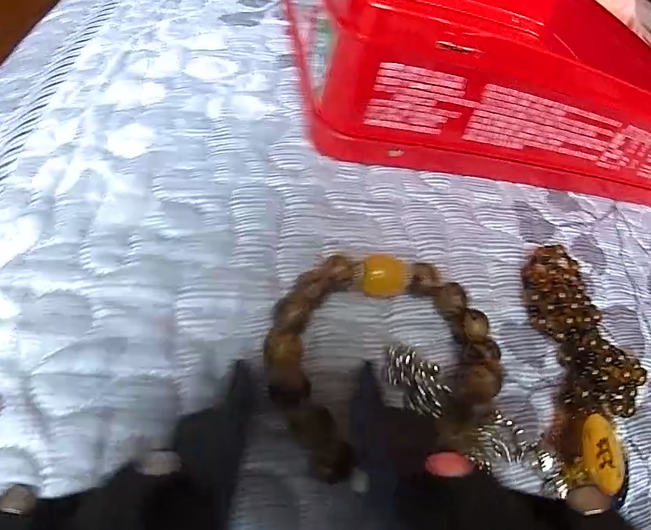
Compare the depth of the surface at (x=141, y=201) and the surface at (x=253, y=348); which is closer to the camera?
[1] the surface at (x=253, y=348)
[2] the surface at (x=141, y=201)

1

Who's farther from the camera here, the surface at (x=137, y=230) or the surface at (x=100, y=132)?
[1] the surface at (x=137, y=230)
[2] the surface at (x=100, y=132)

2

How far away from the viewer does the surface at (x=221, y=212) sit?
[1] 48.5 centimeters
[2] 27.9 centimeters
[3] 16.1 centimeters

3

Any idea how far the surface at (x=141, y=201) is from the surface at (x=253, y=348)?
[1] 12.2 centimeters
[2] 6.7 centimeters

2

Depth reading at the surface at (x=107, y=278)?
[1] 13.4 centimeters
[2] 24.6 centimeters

1

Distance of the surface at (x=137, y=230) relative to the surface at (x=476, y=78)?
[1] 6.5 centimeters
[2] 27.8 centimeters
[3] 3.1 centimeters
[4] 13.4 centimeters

4

